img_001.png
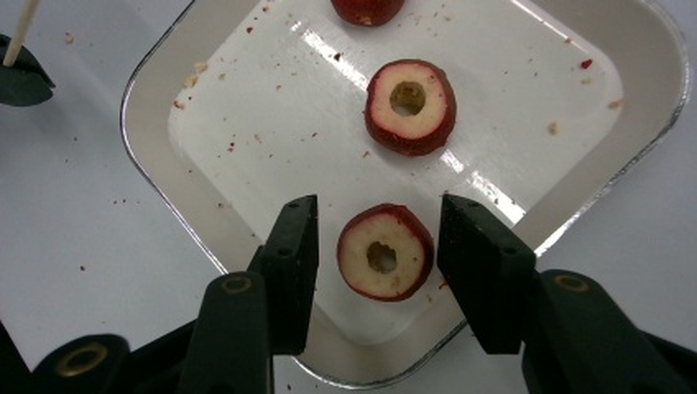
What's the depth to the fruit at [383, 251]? 11.1 cm
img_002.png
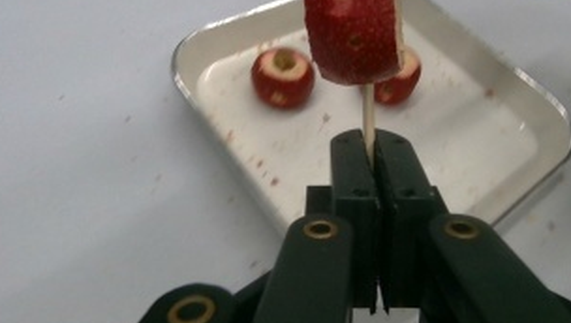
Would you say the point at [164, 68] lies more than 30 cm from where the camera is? No
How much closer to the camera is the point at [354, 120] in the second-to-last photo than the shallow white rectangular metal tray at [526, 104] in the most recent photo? 6.2 cm
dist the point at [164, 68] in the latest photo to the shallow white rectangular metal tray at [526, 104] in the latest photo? 18.4 cm
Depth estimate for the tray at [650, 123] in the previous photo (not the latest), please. 10.1 cm
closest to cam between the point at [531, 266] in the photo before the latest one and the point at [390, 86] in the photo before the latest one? The point at [531, 266] in the photo before the latest one
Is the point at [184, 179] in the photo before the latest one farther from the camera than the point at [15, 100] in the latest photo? No
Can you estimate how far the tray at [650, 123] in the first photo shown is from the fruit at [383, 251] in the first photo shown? 8.5 cm
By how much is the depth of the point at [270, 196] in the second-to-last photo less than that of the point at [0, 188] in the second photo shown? 2.6 cm
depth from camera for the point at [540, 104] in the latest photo 19.1 cm
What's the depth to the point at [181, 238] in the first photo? 15.0 cm
